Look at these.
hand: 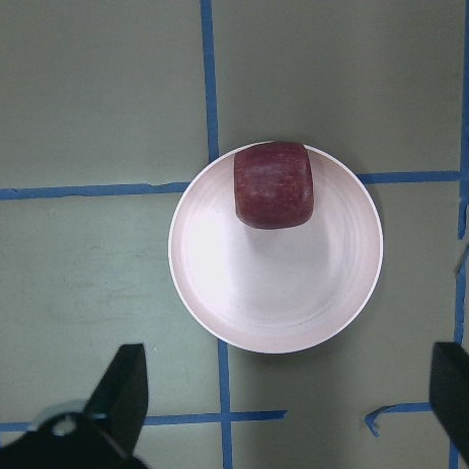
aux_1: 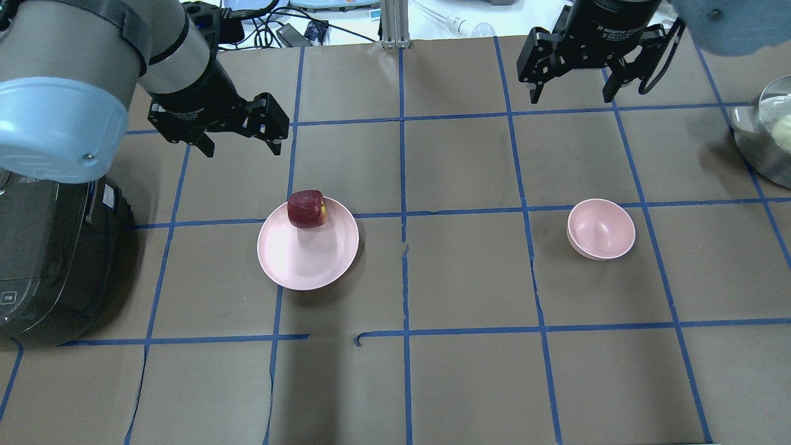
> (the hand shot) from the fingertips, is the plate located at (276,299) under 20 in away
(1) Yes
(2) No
1
